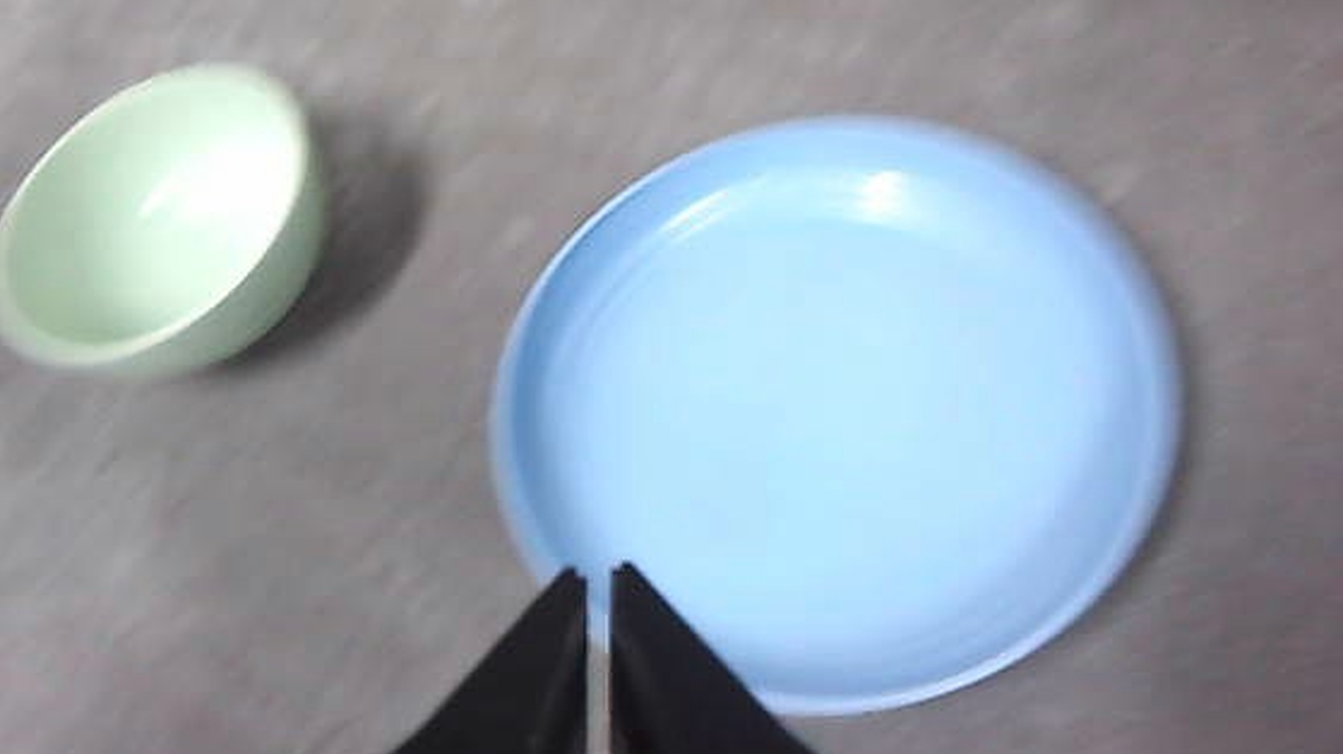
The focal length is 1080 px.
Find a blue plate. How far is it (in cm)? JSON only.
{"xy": [844, 375], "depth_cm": 35.6}
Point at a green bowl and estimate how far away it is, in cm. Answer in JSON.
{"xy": [154, 243], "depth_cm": 47.5}
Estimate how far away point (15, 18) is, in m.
0.607
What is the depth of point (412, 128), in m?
0.472
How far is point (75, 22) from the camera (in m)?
0.587
